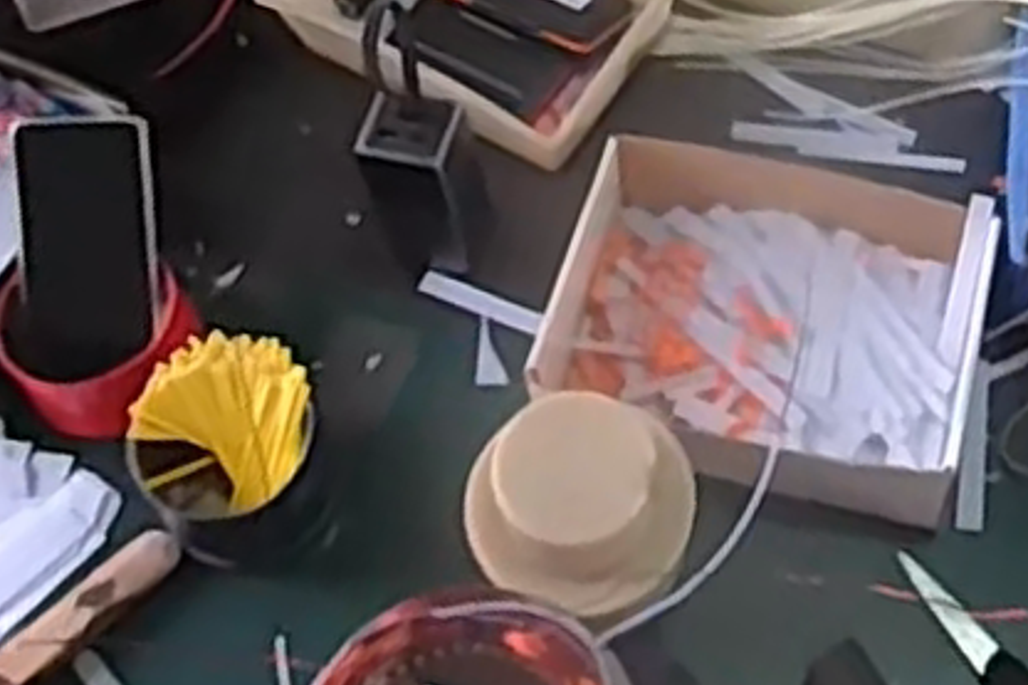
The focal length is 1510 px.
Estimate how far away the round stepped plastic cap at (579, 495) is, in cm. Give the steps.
Edges: (462, 508), (696, 508)
Actual size: about 11.5 cm
Apparent size = 696 - 462 = 234 px
Distance from the camera = focal length * actual size / apparent size = 1510 * 11.5 / 234 = 74.2 cm
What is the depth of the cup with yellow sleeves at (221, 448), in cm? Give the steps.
Edges: (224, 331), (225, 566)
Actual size: about 13.1 cm
Apparent size = sqrt((225 - 224)^2 + (566 - 331)^2) = 235 px
Distance from the camera = focal length * actual size / apparent size = 1510 * 13.1 / 235 = 84.2 cm
